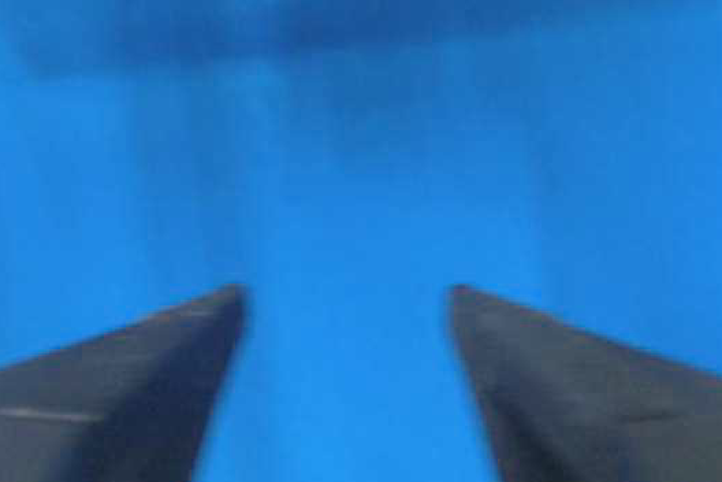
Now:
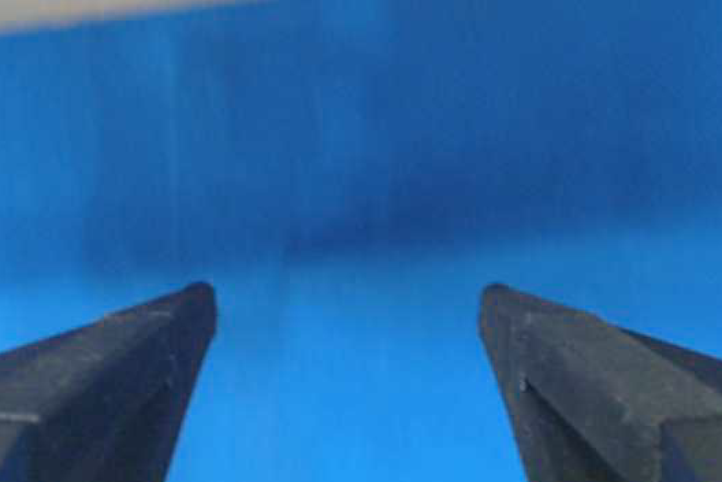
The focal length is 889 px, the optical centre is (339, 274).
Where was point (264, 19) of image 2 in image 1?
out of view
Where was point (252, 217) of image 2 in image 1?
[287, 18]
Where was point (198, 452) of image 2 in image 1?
[249, 188]
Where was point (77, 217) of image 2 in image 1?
[169, 18]
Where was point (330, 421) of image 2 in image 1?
[341, 164]
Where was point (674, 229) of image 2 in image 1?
[577, 24]
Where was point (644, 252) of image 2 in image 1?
[557, 41]
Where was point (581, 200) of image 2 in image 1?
[512, 5]
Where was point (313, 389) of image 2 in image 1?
[330, 141]
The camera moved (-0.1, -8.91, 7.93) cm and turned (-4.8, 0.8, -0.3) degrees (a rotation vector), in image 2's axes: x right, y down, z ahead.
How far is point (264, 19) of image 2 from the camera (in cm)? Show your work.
Same point in image 1: out of view, so can't triangulate
Depth ~ 17.9 cm
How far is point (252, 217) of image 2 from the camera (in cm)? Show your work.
Same point in image 1: (287, 18)
Lens distortion: small
Without the rotation = (287, 18) rotated by (4.8, -0.8, 0.3) degrees = (274, -65)
Disparity in y = -65 - 217 = -282 px
Pixels from centre = -65 - 274 = -339 px
Depth = (focal length * move down - pixels from centre * move ahead) / disparity = (889 * (-8.91) - (-339) * 7.93) / (-282) = (-7920.99 - (-2688.27)) / (-282) = -5232.72 / (-282) = 18.6 cm
